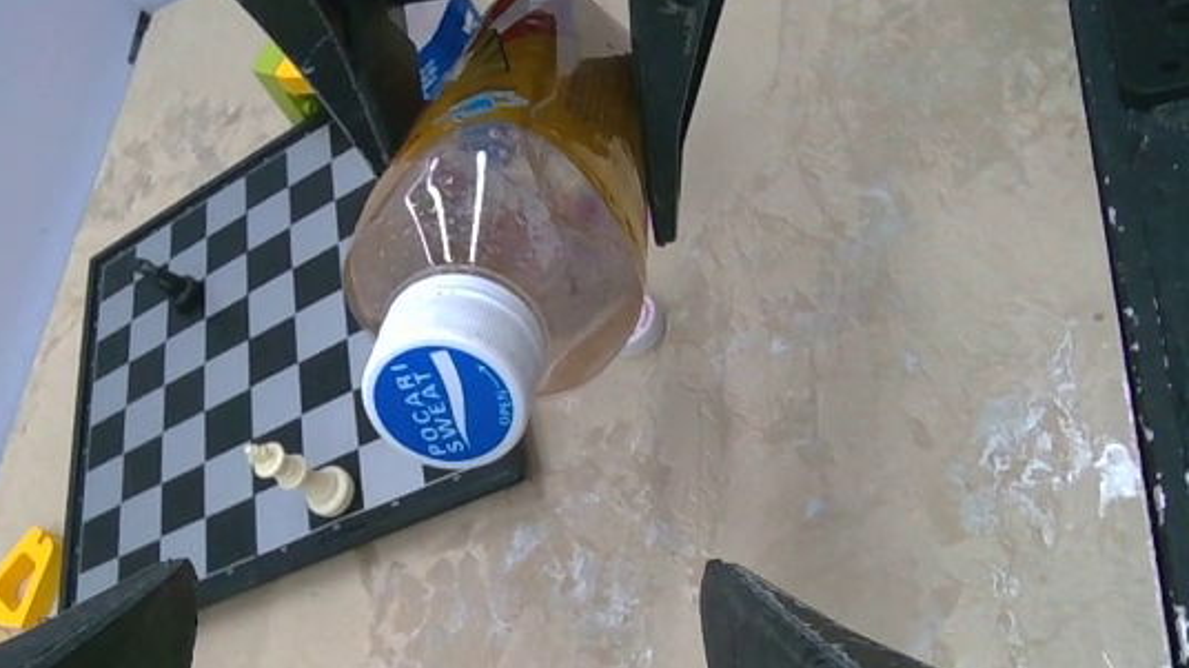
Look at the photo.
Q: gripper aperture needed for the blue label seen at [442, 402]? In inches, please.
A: 1.0
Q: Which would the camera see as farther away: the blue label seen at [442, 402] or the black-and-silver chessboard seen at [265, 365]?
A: black-and-silver chessboard
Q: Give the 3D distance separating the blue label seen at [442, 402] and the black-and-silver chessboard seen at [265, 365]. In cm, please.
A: 38.1
